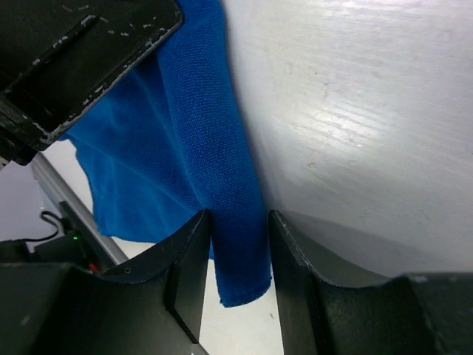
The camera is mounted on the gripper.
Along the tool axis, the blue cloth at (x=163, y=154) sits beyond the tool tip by 4.7 cm.
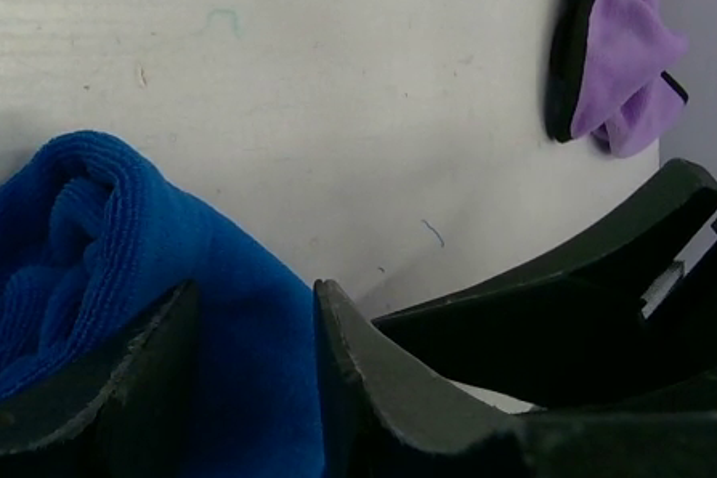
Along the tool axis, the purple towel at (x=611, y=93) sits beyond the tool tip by 21.6 cm.
